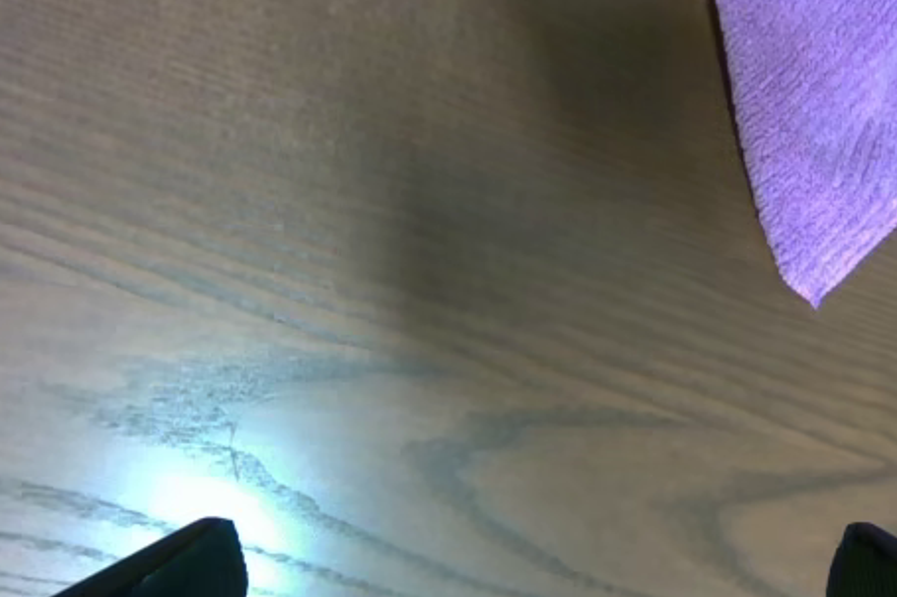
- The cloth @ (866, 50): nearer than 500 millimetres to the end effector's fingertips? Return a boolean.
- True
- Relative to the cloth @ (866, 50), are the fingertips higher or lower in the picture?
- Lower
